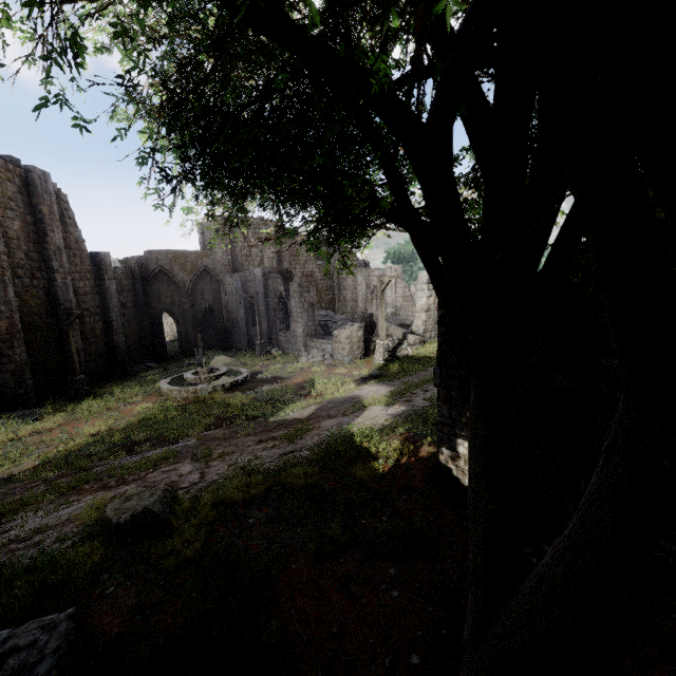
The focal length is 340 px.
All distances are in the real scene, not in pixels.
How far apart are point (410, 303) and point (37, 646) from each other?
32423 millimetres

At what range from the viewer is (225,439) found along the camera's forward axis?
10.5 meters

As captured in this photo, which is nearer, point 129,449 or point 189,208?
point 189,208

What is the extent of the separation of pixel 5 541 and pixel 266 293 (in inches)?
839

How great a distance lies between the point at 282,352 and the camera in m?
23.6

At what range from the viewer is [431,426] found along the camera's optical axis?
10117mm

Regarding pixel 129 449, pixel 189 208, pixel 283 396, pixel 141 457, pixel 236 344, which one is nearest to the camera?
pixel 189 208

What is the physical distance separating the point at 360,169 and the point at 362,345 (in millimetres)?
14273

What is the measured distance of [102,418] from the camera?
13.5 metres

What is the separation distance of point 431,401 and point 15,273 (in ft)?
67.6

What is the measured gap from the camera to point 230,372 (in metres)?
18.2

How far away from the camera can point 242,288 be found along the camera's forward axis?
30.1m

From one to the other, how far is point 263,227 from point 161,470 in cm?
3128

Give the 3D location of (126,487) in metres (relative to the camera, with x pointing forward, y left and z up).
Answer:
(8.34, 5.23, -3.69)

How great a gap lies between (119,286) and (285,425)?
892 inches

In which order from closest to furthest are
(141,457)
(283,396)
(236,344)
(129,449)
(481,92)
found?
(481,92), (141,457), (129,449), (283,396), (236,344)

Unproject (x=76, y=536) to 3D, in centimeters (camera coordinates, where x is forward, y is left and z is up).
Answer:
(676, 523, -396)

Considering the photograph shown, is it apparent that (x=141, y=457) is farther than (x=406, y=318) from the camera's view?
No

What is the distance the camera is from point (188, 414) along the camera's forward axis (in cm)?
1309

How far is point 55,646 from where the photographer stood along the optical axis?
12.6 feet

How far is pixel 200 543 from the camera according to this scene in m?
6.18

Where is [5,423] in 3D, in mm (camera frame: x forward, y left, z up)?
(13172, 12945, -3314)

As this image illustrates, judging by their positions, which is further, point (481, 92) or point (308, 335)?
point (308, 335)
